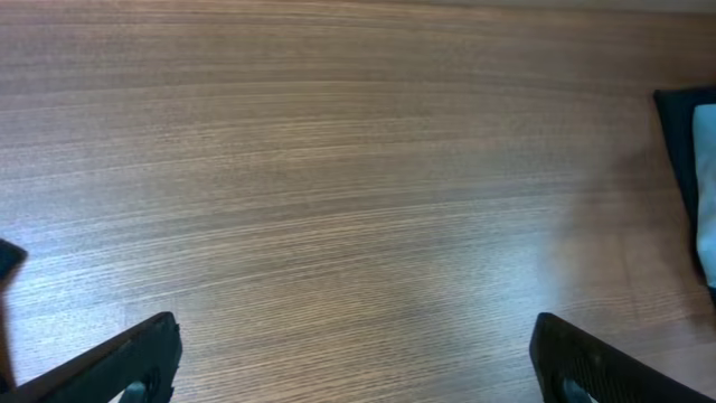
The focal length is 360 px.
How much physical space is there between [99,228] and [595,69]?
55.8 cm

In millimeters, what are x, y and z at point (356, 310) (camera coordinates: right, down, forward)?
(-2, 94, 315)

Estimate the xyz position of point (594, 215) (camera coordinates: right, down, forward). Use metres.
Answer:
(0.257, 0.015, 0.393)

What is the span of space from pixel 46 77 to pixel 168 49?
100mm

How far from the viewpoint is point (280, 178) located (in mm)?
329

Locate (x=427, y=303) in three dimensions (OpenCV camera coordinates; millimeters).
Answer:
(63, 92, 330)

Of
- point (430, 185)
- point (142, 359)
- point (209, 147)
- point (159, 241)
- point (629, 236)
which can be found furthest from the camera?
point (629, 236)

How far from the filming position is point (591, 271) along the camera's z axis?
37.5cm

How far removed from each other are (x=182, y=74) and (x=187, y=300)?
203mm

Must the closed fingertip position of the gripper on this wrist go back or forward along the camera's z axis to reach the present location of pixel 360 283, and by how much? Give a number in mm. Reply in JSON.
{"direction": "forward", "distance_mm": 226}

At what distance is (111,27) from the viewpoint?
0.330m

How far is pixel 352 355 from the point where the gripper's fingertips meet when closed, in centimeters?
23.0

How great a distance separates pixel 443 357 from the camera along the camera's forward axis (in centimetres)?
32.1

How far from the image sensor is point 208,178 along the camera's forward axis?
0.315 metres

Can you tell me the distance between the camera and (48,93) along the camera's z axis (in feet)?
0.999

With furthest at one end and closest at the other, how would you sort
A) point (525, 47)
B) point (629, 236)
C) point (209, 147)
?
point (525, 47)
point (629, 236)
point (209, 147)

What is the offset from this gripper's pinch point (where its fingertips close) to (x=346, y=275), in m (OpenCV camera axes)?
(-0.010, 0.031, 0.225)

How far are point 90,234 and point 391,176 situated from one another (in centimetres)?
25.8

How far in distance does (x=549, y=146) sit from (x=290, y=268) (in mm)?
310

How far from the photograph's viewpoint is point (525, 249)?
0.365 m

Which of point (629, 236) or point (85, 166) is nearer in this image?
point (85, 166)

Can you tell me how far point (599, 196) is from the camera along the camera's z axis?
0.401m

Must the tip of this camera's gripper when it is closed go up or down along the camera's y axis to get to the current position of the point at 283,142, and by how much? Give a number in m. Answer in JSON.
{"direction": "up", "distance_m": 0.089}

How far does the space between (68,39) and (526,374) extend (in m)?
0.512

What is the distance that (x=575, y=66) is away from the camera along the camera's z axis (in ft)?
1.445

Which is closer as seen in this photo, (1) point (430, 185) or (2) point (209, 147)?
(2) point (209, 147)

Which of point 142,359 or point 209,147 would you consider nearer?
point 142,359
